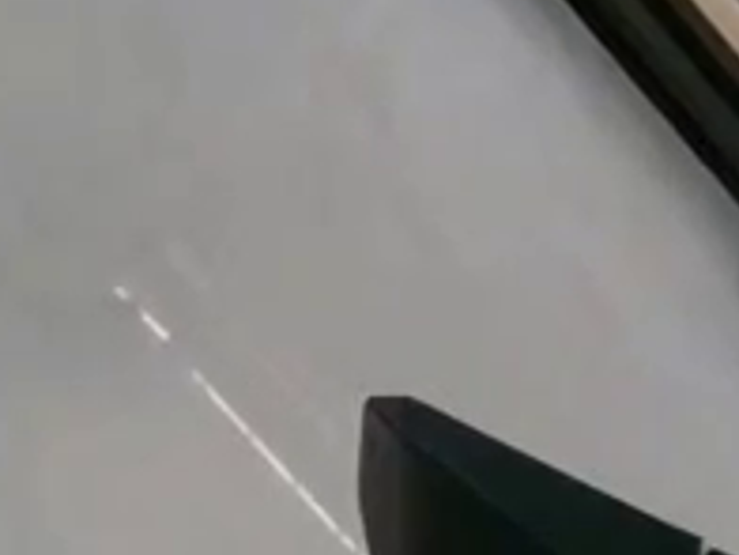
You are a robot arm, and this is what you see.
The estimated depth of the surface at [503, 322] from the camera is 0.394 m.
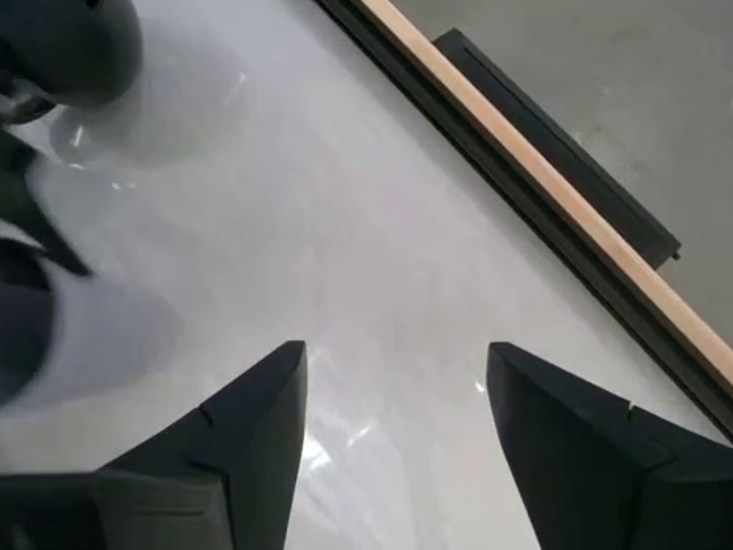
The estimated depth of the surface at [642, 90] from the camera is 1.290 m.
